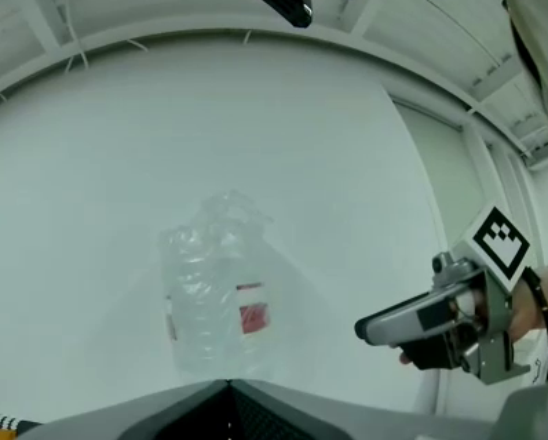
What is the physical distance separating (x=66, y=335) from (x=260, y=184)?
97.4cm

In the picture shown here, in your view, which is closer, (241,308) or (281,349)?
(241,308)

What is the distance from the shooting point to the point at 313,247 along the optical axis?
828mm

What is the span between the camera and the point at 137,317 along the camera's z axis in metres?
0.551

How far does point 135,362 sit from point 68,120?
120.9 cm

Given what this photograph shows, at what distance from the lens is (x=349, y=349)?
2.403 feet

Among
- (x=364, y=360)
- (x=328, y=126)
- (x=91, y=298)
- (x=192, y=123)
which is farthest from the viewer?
(x=328, y=126)

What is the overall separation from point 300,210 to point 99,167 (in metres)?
0.861

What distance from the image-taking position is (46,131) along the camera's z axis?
2.230 feet

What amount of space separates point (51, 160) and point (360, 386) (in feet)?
5.637

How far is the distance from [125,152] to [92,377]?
92.7 centimetres

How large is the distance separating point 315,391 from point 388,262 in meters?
0.632

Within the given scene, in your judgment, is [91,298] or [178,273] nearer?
[178,273]

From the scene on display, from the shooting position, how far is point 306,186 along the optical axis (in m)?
0.916

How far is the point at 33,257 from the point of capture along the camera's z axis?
0.484m

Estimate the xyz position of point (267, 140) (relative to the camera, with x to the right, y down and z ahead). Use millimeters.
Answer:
(-19, -357, 948)

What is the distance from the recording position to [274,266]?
756mm

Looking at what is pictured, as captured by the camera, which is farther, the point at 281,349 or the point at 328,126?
the point at 328,126

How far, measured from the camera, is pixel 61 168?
25.37 inches

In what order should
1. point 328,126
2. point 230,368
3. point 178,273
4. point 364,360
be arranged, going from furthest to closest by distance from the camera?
point 328,126
point 364,360
point 178,273
point 230,368

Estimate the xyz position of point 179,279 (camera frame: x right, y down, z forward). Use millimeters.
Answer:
(-189, 116, 378)

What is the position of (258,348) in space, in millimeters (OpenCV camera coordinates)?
(-21, 241, 347)

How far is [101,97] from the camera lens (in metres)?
0.823
